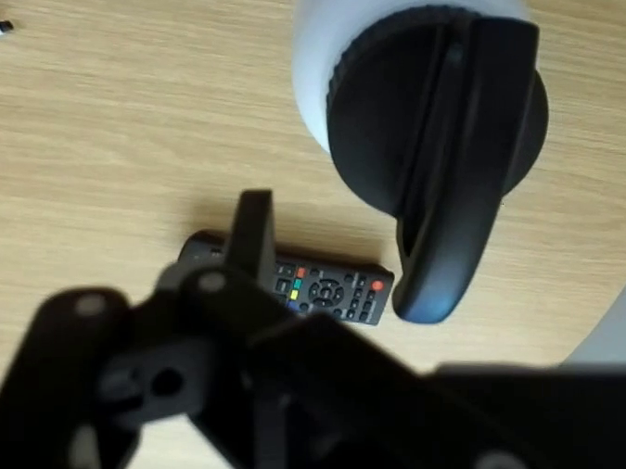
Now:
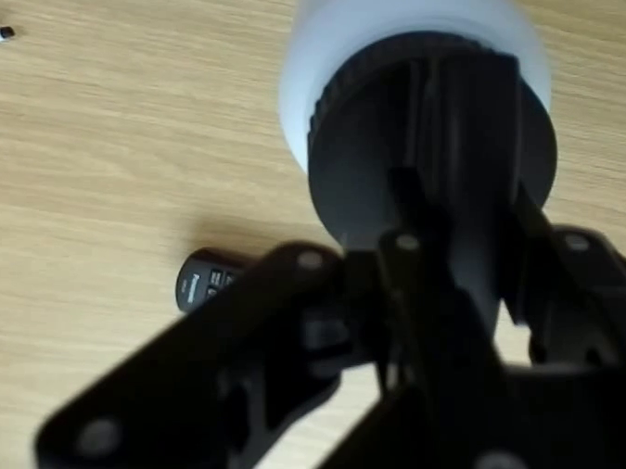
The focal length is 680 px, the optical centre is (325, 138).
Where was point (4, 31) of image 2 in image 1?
[3, 26]
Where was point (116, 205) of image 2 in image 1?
[115, 192]
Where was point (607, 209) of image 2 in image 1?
[583, 176]
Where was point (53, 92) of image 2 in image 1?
[51, 83]
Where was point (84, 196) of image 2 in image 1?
[84, 184]
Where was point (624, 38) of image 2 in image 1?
[595, 15]
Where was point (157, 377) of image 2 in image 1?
on the gripper
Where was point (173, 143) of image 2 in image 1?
[170, 129]
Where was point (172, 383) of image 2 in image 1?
on the gripper
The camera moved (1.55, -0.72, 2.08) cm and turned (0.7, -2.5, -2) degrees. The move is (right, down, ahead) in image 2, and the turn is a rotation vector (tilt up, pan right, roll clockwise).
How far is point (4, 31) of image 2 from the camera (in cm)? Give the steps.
Match in image 1: (3, 26)
Lens distortion: small
Without the rotation = (3, 26) rotated by (-0.7, 2.5, 2) degrees = (43, 26)
Parallax in x = 43 − 4 = 39 px
Pixels from centre = 43 − 325 = -282 px
Depth = (focal length × move right − pixels from centre × move ahead) / parallax = (680 × 1.55 − (-282) × 2.08) / 39 = (1054 − (-586.56)) / 39 = 1640.56 / 39 = 42.1 cm
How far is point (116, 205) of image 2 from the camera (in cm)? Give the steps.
Match in image 1: (115, 192)
Lens distortion: small
Without the rotation = (115, 192) rotated by (-0.7, 2.5, 2) degrees = (145, 193)
Parallax in x = 145 − 116 = 29 px
Pixels from centre = 145 − 325 = -180 px
Depth = (focal length × move right − pixels from centre × move ahead) / parallax = (680 × 1.55 − (-180) × 2.08) / 29 = (1054 − (-374.4)) / 29 = 1428.4 / 29 = 49.3 cm
